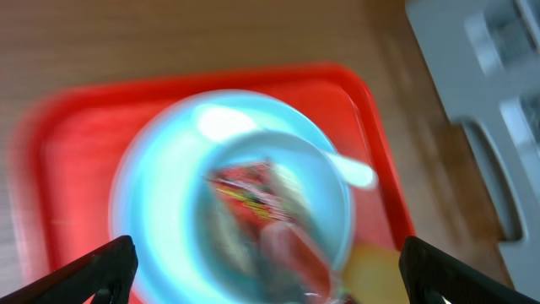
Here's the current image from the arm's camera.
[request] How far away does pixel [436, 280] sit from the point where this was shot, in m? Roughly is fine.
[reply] 0.08 meters
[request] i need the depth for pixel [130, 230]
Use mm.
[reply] 194 millimeters
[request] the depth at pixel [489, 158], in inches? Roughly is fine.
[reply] 12 inches
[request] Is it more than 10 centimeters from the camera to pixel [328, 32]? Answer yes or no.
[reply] yes
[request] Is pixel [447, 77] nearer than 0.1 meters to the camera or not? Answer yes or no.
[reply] no
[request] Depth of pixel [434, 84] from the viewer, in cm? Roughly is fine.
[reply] 34 centimeters
